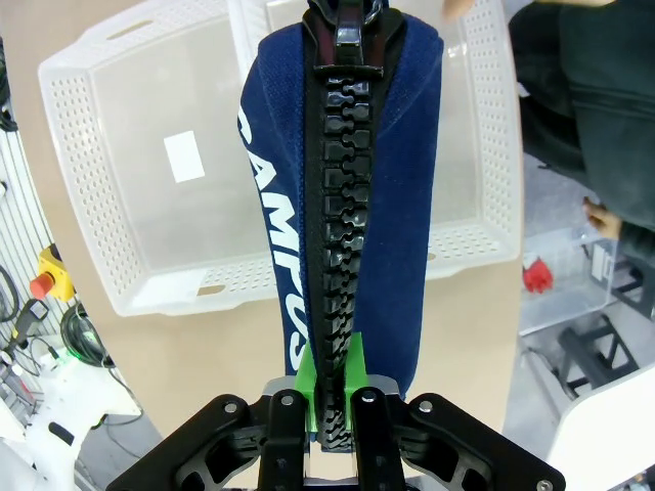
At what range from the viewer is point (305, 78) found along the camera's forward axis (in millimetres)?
96

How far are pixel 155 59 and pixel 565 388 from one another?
198.8 centimetres

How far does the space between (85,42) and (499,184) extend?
41.3cm

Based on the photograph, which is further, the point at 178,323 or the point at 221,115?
the point at 178,323

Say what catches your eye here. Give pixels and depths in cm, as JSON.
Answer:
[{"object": "pouch", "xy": [395, 183], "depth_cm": 11.9}]

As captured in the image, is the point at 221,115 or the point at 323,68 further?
the point at 221,115

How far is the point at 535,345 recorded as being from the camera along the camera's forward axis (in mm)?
1505

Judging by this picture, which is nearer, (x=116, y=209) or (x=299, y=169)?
(x=299, y=169)

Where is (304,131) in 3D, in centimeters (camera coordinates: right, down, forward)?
(-0.7, -3.2, 9.6)

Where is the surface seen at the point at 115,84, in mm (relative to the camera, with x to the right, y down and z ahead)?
(-232, -181, 328)

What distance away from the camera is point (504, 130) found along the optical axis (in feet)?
0.960

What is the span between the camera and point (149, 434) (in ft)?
6.161

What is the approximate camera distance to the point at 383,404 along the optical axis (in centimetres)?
9.9

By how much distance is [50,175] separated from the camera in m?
0.373

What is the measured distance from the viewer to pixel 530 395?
1690 millimetres

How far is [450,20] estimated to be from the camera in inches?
11.79

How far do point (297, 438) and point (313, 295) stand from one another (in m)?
0.041

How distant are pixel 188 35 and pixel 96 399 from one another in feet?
2.237
